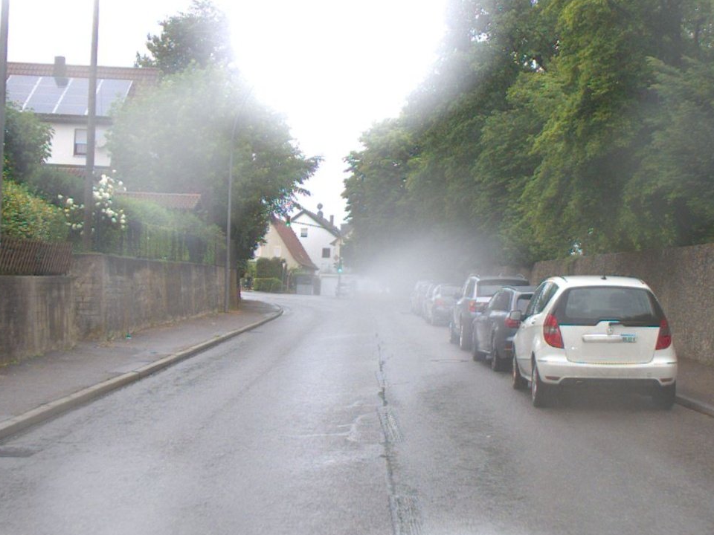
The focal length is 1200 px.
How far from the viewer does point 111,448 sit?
10.9 metres

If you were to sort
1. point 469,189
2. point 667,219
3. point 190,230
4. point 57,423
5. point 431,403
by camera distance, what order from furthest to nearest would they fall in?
point 469,189 → point 190,230 → point 667,219 → point 431,403 → point 57,423

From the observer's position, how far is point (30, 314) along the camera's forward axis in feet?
65.5

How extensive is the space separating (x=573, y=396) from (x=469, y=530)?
7396 millimetres

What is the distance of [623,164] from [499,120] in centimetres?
2383

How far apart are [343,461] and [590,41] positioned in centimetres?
1807

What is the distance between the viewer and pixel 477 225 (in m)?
60.2

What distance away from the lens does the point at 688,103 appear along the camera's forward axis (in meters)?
16.7

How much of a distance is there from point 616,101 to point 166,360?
10836mm

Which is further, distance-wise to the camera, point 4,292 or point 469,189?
point 469,189

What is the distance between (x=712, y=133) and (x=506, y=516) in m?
10.3

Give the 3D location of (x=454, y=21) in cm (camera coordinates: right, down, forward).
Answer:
(486, -1177, 6004)

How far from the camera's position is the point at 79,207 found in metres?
26.7

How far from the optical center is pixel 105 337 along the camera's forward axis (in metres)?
25.7

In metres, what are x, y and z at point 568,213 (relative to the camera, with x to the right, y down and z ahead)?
(4.48, -1.09, 25.34)

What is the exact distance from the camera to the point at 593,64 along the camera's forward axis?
24611 millimetres

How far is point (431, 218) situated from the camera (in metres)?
73.1

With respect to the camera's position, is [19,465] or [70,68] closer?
[19,465]

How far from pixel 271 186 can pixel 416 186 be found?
2434cm

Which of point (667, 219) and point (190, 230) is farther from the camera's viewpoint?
point (190, 230)

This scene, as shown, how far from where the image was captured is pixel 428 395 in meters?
15.9

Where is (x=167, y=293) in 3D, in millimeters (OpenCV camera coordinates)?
(-5324, 707, 33959)

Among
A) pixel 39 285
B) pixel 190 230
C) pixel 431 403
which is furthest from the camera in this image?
pixel 190 230
